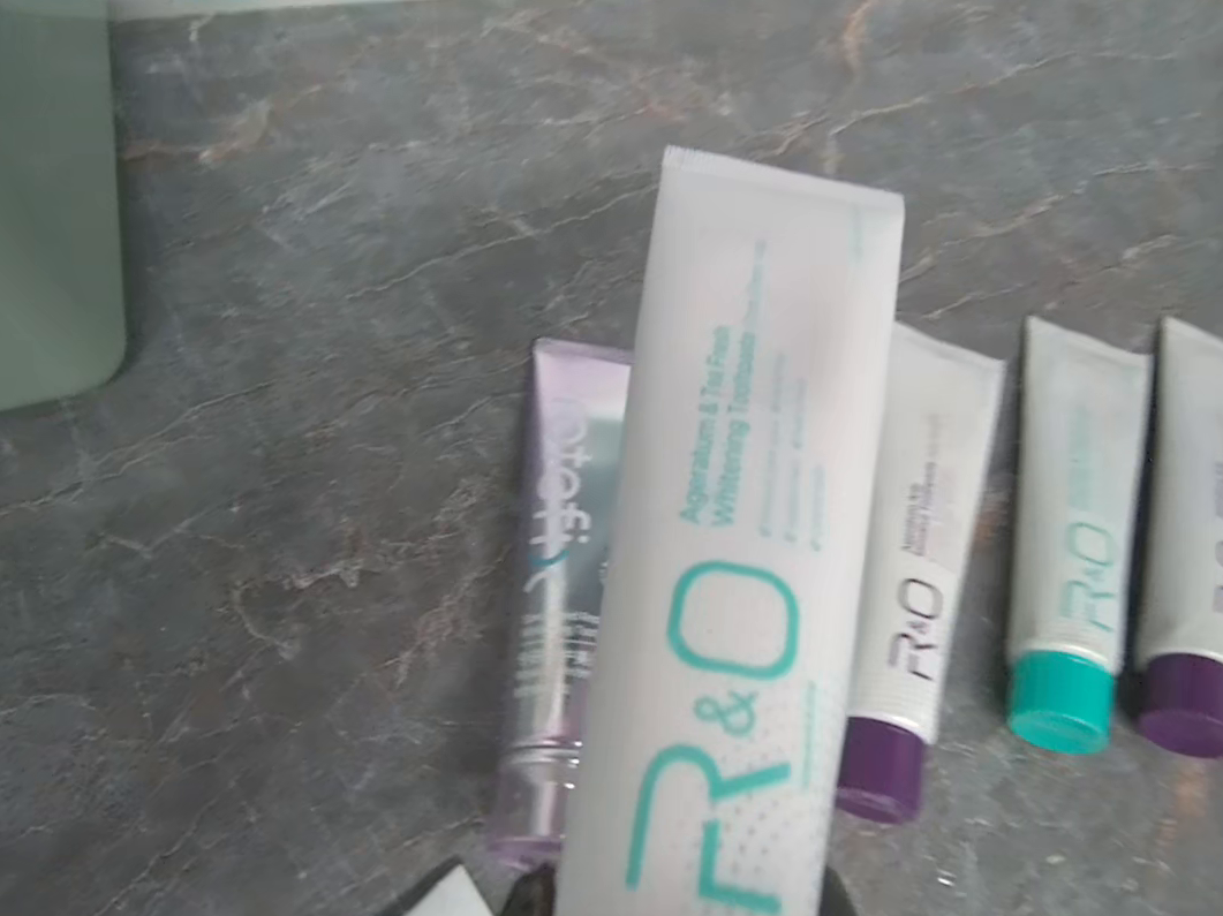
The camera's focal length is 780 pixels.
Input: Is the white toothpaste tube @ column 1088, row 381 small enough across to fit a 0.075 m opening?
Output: yes
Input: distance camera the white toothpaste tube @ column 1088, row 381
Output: Maybe 0.291 m.
